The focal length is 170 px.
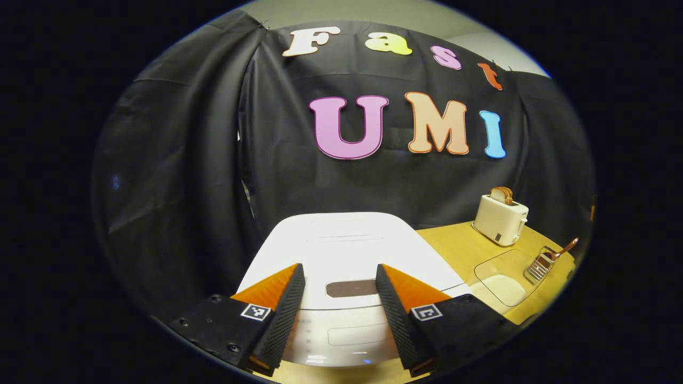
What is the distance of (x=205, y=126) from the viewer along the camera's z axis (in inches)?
14.37

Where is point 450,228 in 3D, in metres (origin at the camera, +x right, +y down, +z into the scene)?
(0.441, 0.149, 0.582)

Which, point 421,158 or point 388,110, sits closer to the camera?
point 388,110

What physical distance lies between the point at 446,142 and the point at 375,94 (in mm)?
363

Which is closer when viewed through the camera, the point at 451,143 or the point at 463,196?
the point at 451,143

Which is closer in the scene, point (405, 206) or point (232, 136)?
point (232, 136)

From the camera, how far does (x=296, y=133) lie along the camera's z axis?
574mm

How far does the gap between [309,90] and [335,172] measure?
1.279 feet

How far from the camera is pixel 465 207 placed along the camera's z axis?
652 millimetres

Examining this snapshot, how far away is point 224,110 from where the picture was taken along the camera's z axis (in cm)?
41.1

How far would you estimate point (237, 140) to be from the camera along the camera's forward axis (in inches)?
19.90

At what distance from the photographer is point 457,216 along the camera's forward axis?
0.668 metres

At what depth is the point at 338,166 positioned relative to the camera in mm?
625

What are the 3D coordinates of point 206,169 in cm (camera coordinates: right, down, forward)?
(-42.3, -9.2, 40.8)

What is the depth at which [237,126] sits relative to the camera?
488 millimetres

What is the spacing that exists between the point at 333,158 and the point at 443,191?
493 mm

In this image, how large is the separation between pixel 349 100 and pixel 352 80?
10.5cm
